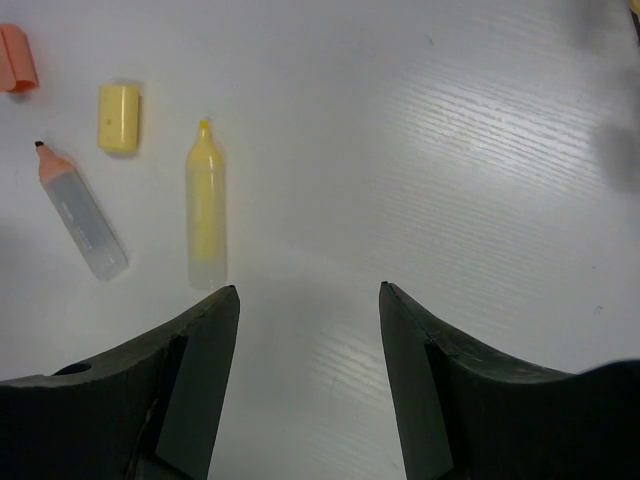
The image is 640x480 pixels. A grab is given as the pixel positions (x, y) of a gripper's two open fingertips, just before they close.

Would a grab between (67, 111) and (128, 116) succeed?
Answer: No

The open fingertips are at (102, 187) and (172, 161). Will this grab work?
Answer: No

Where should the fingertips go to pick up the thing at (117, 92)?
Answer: [[94, 119], [157, 122]]

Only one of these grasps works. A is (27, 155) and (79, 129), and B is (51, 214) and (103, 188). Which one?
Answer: B

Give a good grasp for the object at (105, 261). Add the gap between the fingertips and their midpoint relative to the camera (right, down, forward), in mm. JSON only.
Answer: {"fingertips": [[52, 219], [105, 188]], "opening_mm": 45, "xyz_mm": [-163, -26, 262]}

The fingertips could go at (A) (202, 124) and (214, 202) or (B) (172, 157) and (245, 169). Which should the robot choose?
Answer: B

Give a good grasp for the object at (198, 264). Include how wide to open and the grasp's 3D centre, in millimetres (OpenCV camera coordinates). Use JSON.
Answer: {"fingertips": [[155, 206], [261, 233]], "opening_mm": 73, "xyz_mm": [-72, -15, 249]}

